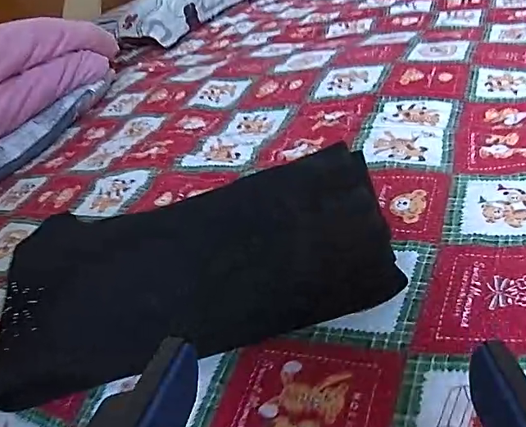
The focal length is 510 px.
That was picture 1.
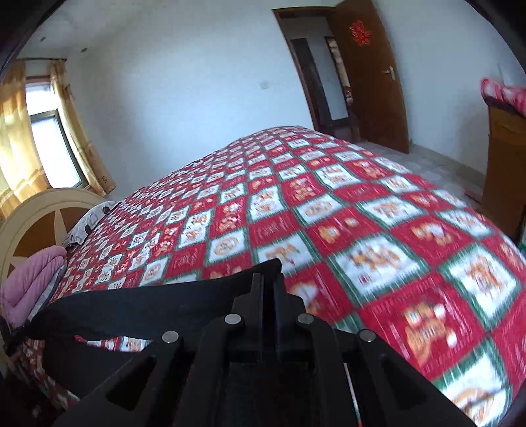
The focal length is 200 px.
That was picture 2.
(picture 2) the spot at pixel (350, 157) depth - 0.56 m
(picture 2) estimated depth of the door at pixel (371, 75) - 1.64 m
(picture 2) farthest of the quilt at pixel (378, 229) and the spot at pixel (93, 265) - the spot at pixel (93, 265)
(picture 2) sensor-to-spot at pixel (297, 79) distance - 1.94 m
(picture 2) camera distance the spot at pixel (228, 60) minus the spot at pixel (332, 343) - 1.63 m
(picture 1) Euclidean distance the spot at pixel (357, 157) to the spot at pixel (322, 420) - 0.19 m
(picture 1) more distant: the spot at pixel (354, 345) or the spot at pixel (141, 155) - the spot at pixel (141, 155)
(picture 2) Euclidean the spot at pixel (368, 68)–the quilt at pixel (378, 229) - 2.54 m
